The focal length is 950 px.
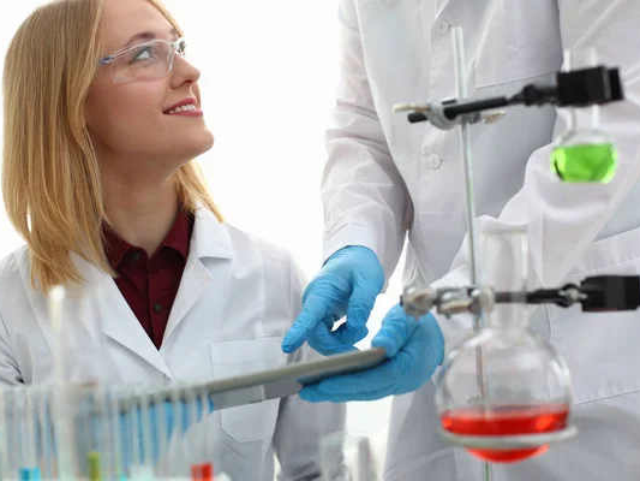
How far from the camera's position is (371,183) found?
74.0 inches

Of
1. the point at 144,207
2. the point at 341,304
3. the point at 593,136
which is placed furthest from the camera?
the point at 144,207

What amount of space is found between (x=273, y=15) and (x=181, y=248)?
1627 mm

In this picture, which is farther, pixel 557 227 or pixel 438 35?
pixel 438 35

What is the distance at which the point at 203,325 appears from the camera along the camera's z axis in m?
1.90

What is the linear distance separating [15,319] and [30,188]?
0.28 metres

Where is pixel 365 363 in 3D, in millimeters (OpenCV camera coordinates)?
(60, 161, 1248)

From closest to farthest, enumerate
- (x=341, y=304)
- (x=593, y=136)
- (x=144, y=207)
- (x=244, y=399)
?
(x=593, y=136) < (x=244, y=399) < (x=341, y=304) < (x=144, y=207)

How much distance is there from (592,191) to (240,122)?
213 centimetres

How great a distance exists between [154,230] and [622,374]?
38.5 inches

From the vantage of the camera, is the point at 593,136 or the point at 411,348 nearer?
the point at 593,136

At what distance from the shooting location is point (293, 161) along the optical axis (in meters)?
3.38

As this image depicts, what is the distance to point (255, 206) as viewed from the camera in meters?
3.38

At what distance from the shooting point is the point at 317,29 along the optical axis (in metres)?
3.37

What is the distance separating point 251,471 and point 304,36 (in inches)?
75.3

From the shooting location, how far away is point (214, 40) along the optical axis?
11.2ft

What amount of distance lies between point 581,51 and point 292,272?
116 cm

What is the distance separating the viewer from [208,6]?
3.43m

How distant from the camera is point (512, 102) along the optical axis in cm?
103

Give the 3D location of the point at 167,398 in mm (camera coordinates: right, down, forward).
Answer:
(-173, 179, 1082)

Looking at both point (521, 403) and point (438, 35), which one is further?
point (438, 35)

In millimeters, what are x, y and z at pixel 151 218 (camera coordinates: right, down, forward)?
(-354, -47, 2006)

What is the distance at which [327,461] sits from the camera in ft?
3.54
